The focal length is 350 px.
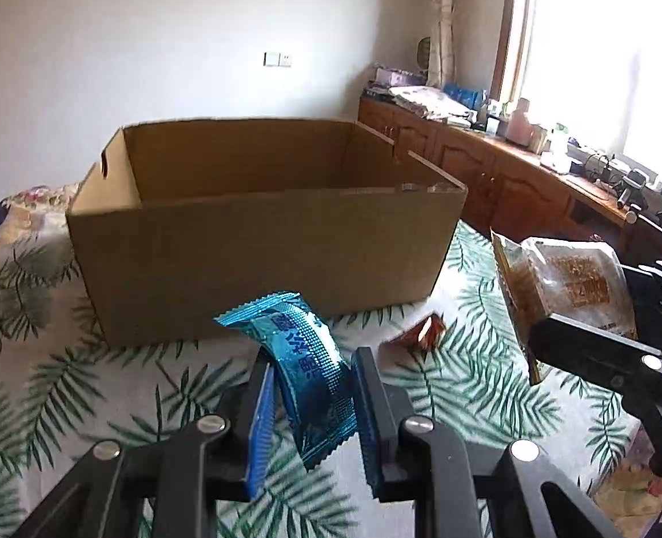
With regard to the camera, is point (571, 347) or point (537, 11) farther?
point (537, 11)

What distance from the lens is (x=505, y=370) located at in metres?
0.274

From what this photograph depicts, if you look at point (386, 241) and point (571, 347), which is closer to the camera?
point (571, 347)

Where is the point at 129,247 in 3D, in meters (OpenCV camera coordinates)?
(-0.123, -0.013, 0.190)

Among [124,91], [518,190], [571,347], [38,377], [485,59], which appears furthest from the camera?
[485,59]

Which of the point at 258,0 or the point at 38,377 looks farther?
the point at 258,0

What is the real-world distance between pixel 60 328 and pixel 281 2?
6.701 ft

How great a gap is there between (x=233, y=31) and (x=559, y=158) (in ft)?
5.684

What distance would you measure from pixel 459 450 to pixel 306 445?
0.181 ft

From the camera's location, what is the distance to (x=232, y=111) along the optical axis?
1837mm

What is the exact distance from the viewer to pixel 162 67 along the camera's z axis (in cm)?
150.2

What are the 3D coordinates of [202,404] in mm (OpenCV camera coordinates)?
(-86, 91, 213)

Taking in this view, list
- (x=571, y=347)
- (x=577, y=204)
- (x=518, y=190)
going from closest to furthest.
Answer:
(x=571, y=347)
(x=577, y=204)
(x=518, y=190)

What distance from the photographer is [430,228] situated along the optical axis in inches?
11.14

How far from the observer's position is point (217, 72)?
1.660 m

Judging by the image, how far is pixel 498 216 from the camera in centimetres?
138.3

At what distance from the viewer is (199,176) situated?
1.311ft

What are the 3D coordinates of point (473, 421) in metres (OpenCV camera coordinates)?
(0.106, 0.113, 0.229)

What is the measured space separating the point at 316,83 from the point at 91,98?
4.398ft

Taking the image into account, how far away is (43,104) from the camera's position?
49.41 inches

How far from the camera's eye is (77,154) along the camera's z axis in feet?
4.995

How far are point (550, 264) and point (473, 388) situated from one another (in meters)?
0.164

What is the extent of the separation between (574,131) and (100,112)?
247.6cm
